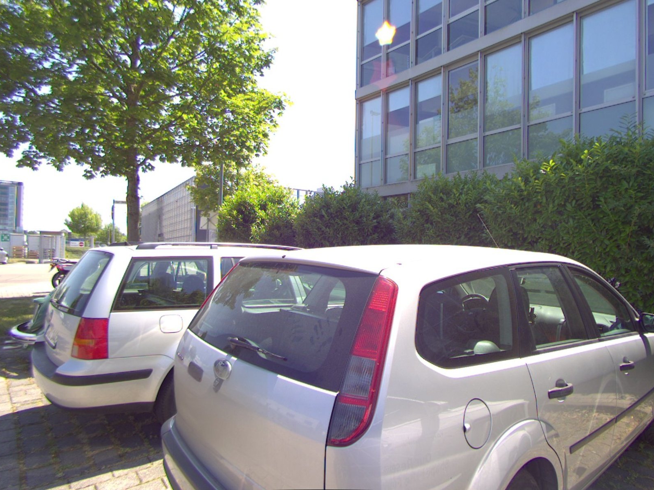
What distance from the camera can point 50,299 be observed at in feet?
10.3

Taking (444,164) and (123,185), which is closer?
(123,185)

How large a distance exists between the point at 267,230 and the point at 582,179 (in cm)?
821

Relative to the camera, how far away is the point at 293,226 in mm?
10829

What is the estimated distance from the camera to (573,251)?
230 inches

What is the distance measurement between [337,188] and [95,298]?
27.8 feet

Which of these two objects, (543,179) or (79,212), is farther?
(79,212)

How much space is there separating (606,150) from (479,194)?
2622 millimetres

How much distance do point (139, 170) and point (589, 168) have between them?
897 centimetres

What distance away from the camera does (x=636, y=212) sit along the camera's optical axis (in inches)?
211

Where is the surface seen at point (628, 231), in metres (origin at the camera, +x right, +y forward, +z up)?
(4.04, 5.43, 0.18)

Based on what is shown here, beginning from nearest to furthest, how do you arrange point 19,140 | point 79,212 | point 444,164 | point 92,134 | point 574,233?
point 574,233
point 92,134
point 19,140
point 444,164
point 79,212

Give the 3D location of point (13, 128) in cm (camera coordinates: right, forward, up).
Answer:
(-683, 875, 245)

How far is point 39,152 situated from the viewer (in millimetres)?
9616

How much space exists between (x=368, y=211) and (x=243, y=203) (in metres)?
5.25

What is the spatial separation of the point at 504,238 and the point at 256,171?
15363mm

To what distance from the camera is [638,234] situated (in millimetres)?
5393

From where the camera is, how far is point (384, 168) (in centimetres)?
1406

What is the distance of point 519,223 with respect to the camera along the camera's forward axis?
6525mm

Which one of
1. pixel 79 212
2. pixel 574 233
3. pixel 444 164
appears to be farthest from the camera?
pixel 79 212

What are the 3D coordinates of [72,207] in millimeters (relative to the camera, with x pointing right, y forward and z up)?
(-47299, 74472, 6638)

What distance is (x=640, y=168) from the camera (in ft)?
18.1

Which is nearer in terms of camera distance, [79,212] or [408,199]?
[408,199]
